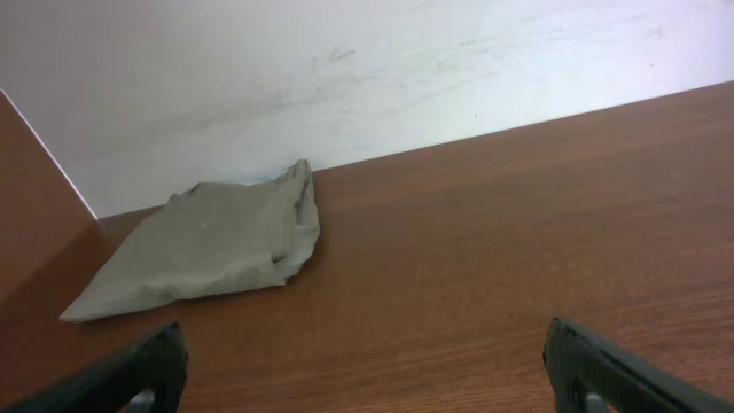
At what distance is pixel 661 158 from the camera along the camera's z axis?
43.7 centimetres

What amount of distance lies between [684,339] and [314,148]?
1.714 feet

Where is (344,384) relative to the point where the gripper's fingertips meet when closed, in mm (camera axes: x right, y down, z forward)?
(-17, 101, 187)

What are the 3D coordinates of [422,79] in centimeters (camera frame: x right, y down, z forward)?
(8.3, -19.6, 57.2)

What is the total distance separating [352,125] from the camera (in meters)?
0.61

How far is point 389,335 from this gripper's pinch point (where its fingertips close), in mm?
230

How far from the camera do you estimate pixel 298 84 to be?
1.891 ft

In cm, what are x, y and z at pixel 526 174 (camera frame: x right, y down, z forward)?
(20.4, -4.2, 47.8)

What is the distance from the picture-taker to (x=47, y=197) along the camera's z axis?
2.041ft

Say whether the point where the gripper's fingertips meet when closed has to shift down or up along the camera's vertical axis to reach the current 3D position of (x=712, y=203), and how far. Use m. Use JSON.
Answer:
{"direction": "up", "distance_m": 0.037}

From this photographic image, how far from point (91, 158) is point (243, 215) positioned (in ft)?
1.13

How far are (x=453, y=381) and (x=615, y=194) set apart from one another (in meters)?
0.28

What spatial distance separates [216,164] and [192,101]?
0.11 m

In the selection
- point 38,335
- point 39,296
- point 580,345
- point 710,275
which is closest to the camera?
point 580,345

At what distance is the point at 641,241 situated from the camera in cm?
33.5

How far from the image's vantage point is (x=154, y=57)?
556 mm

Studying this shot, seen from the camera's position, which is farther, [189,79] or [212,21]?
[189,79]

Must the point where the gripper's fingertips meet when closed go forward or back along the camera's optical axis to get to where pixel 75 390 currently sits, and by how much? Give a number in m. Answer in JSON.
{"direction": "back", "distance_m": 0.034}

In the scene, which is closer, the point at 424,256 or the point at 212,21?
the point at 424,256

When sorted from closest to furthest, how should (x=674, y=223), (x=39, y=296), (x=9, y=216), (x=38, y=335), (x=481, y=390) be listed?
(x=481, y=390)
(x=674, y=223)
(x=38, y=335)
(x=39, y=296)
(x=9, y=216)

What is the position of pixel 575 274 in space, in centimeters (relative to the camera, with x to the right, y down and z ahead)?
(17.9, 5.8, 32.1)

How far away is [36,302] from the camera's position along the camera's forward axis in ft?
1.63

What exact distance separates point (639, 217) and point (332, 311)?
31.4cm

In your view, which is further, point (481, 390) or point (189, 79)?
point (189, 79)

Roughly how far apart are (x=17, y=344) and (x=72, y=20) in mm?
441

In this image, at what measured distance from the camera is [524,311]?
301mm

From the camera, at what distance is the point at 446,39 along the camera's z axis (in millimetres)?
543
